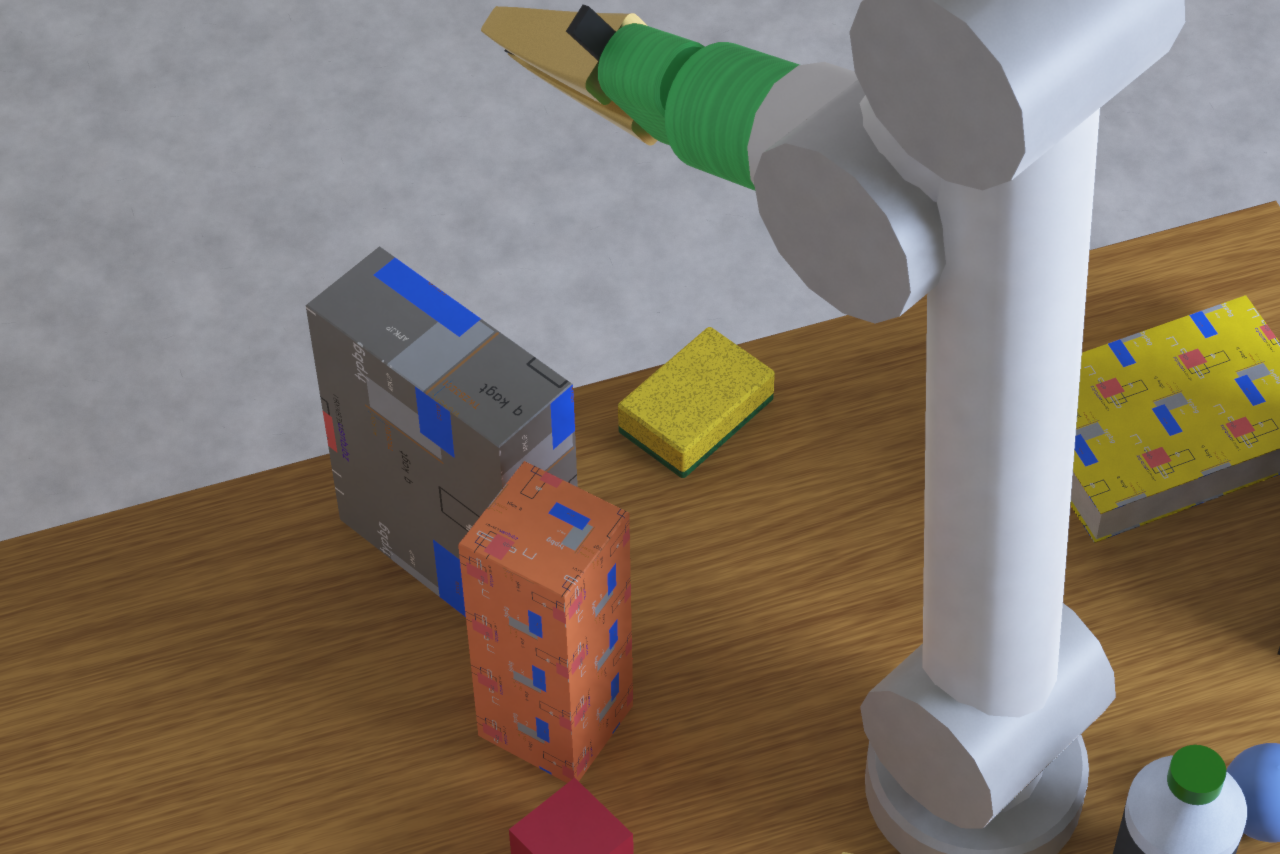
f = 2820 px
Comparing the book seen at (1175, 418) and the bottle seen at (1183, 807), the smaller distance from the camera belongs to the bottle.
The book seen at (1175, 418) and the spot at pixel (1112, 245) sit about 0.18m from each other.
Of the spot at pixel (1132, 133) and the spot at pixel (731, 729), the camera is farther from the spot at pixel (1132, 133).
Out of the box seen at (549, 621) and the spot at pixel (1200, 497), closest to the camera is the box seen at (549, 621).
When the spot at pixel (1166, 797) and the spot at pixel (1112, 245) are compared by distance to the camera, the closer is the spot at pixel (1166, 797).
